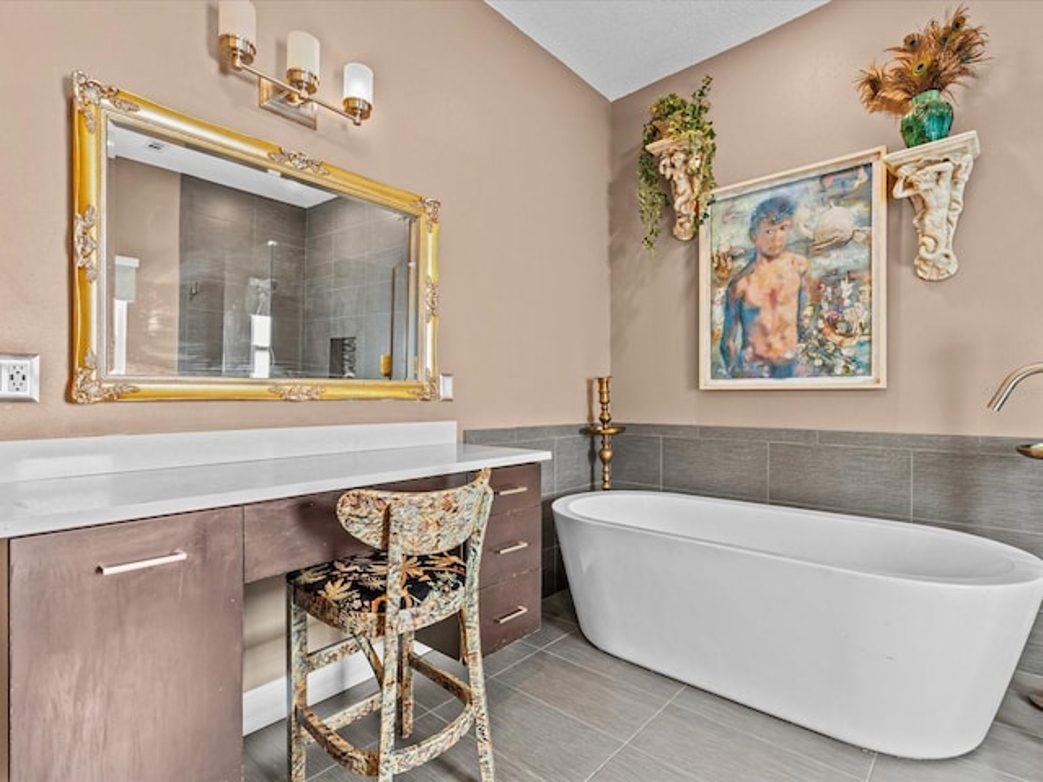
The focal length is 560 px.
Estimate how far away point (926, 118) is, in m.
2.22
